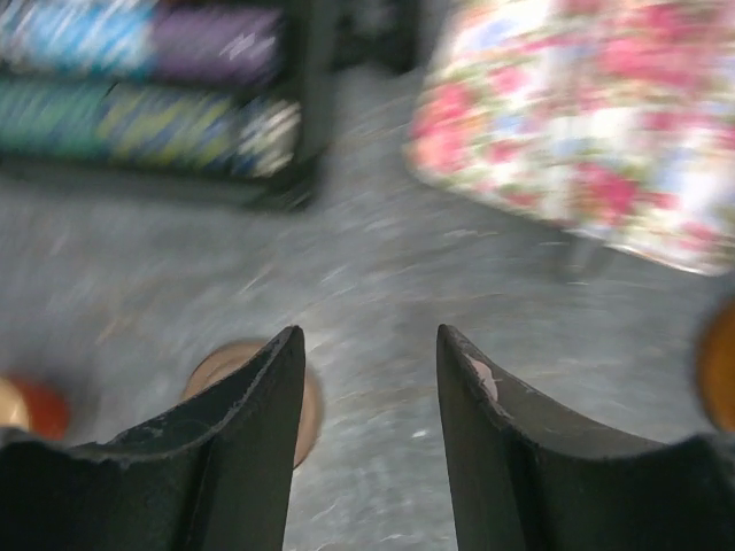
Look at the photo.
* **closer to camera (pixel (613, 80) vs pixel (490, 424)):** Pixel (490, 424).
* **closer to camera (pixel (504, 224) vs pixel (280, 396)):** Pixel (280, 396).
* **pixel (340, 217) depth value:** 33 cm.
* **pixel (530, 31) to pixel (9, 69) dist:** 32 cm.
